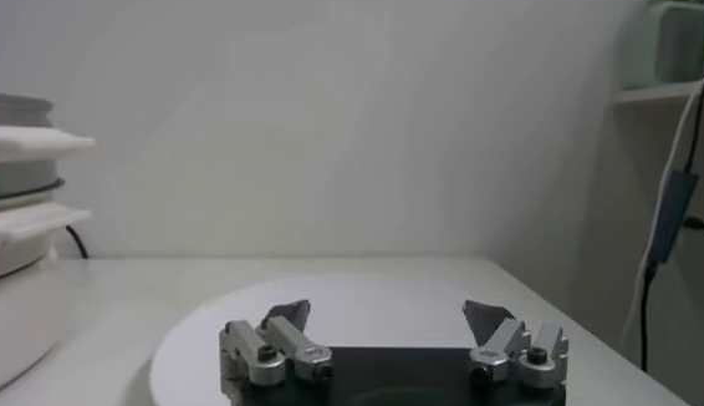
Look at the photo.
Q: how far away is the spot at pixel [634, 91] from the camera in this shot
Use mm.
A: 629
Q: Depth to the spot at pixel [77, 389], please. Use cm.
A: 32.4
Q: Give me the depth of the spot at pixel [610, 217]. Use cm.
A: 70.3
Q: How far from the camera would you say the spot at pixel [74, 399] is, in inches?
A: 12.3
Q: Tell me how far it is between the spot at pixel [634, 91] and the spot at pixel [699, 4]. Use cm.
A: 18.0
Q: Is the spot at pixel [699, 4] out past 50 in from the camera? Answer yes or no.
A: No
